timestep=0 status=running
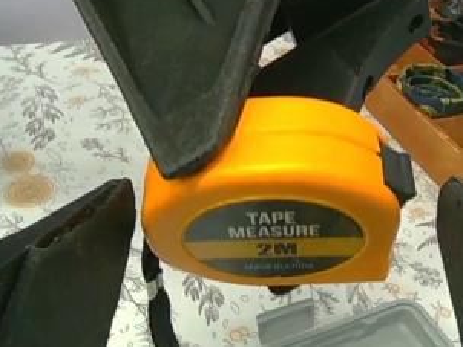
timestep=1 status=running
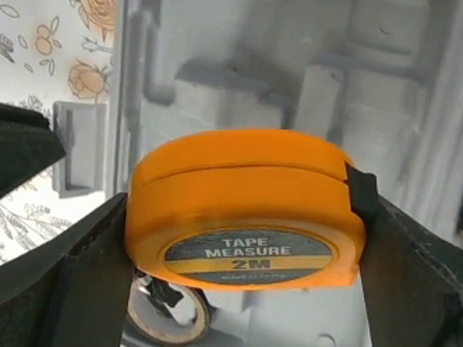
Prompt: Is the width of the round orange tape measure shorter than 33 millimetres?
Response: No

